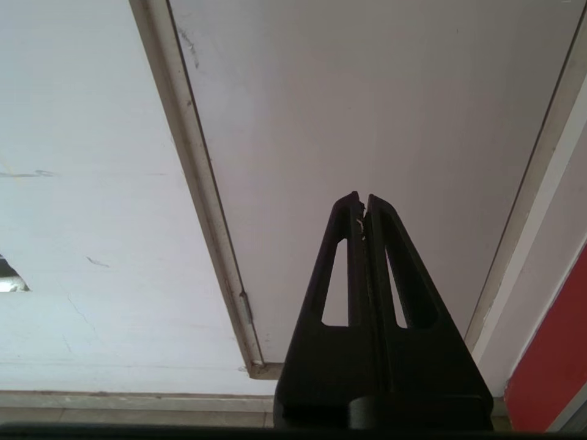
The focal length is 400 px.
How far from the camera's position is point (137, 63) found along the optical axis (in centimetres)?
52.1

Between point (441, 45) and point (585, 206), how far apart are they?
1.144 feet

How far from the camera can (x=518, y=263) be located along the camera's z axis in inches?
27.36

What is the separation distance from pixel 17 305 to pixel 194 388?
47.0 centimetres

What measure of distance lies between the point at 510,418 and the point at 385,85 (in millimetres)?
880

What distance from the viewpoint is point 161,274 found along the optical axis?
0.789m

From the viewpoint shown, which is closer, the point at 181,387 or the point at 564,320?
the point at 564,320

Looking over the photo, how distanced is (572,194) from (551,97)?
0.158m

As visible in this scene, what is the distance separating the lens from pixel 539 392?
77.7 centimetres

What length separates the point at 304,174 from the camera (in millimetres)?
645

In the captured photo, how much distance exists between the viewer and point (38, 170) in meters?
0.648

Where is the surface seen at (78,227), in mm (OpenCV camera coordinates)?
(-373, 12, 723)

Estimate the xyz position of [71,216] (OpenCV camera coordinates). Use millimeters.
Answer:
(-377, -6, 709)

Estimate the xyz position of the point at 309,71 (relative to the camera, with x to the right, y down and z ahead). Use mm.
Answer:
(23, -201, 535)

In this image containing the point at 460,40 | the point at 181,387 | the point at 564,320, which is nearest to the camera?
the point at 460,40

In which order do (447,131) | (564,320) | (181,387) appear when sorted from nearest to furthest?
(447,131)
(564,320)
(181,387)

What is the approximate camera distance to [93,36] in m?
0.504

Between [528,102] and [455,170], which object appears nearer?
[528,102]

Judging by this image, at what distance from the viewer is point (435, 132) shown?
57.4 cm

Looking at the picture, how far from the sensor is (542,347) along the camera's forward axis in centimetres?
76.4

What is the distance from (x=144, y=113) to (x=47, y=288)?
50.0 centimetres

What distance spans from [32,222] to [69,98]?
0.280m

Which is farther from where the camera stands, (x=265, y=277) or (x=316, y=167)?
(x=265, y=277)
